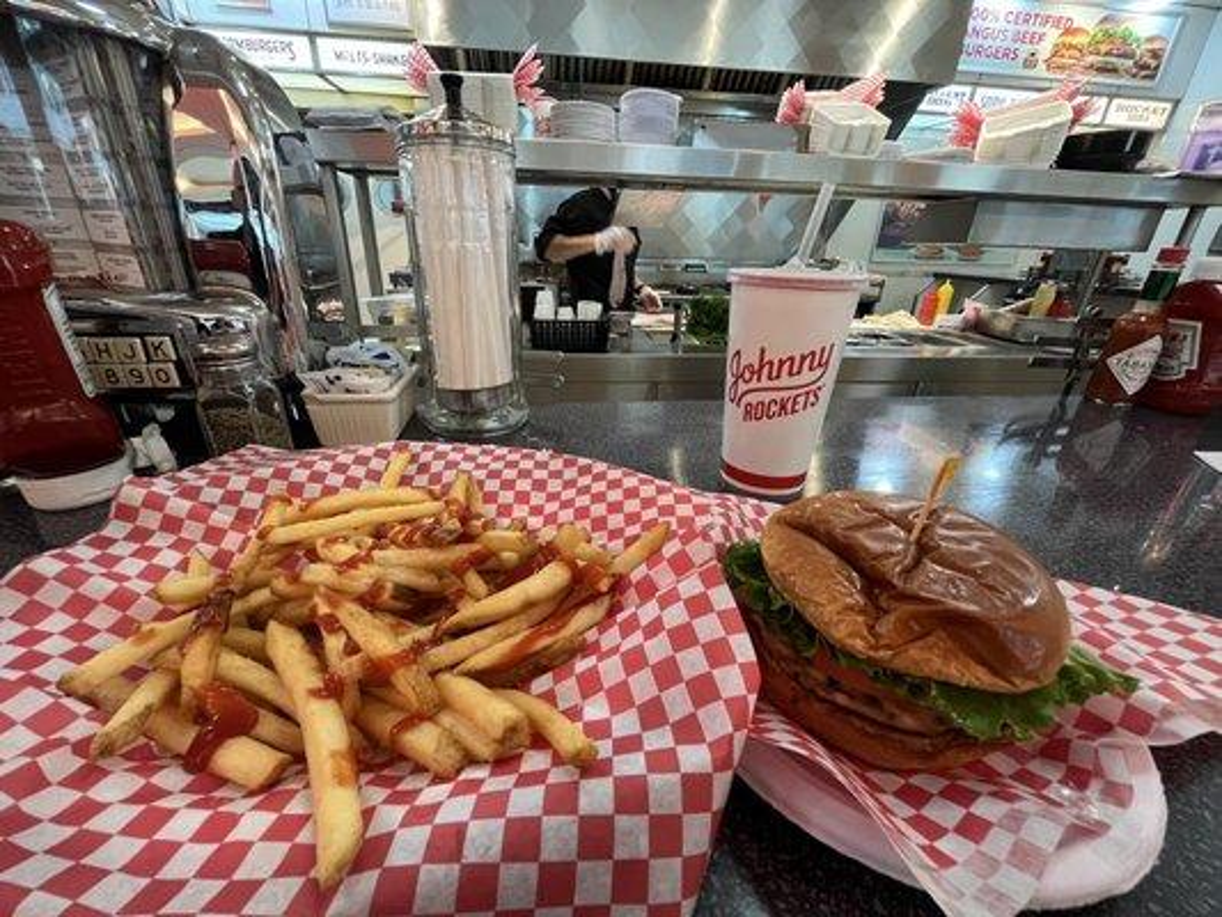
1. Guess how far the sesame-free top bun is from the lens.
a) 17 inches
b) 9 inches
b) 9 inches
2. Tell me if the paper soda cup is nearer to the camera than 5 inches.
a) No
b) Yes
a) No
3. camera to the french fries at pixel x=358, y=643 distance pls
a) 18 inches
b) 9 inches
b) 9 inches
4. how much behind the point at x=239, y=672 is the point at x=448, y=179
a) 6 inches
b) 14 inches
a) 6 inches
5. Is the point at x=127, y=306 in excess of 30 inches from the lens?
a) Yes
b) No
b) No
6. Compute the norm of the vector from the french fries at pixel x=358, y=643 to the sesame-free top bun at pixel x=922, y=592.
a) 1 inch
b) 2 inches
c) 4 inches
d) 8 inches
d) 8 inches
